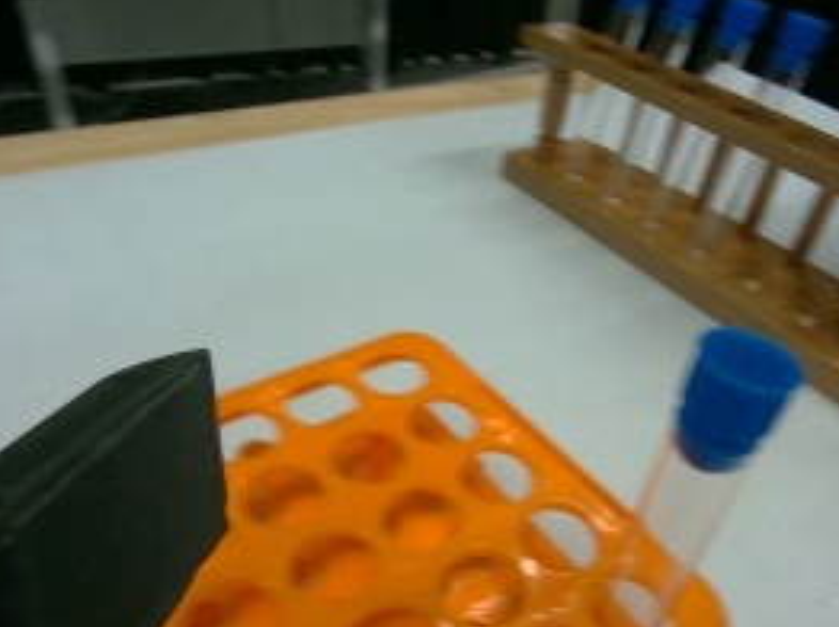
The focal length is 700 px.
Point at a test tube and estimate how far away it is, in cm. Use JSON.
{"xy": [744, 375], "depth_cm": 10.1}
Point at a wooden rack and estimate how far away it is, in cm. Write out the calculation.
Position in the image: (754, 283)
Edges: (689, 299), (774, 109)
Size in the image = √((774 − 689)² + (299 − 109)²) = 208 px
True size ≈ 9.0 cm
Distance = focal length × true size / size in the image = 700 × 9.0 / 208 = 30.3 cm
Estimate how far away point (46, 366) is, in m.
0.25
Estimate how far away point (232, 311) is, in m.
0.29
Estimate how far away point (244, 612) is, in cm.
13.7
